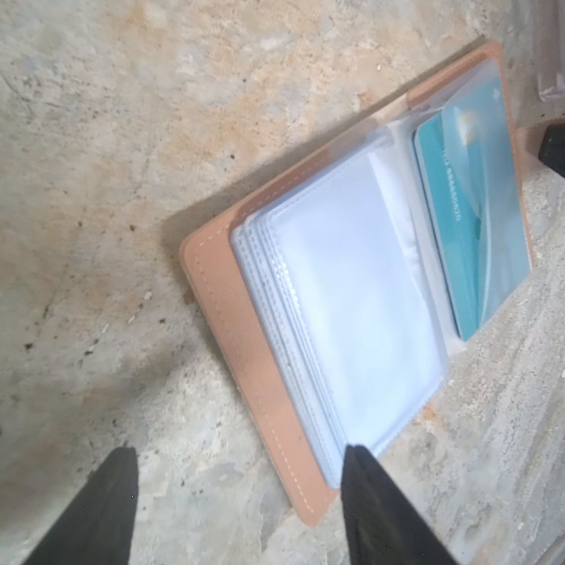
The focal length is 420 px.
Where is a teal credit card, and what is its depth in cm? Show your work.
Pixel: (463, 141)
Endpoints: (454, 98), (493, 313)
Apparent size = √((493 − 454)² + (313 − 98)²) = 219 px
Physical size ≈ 9.4 cm
Depth = focal length × physical size / apparent size = 420 × 9.4 / 219 = 18.0 cm
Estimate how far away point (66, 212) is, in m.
0.10
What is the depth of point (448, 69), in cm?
15.9
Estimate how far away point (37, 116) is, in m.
0.09
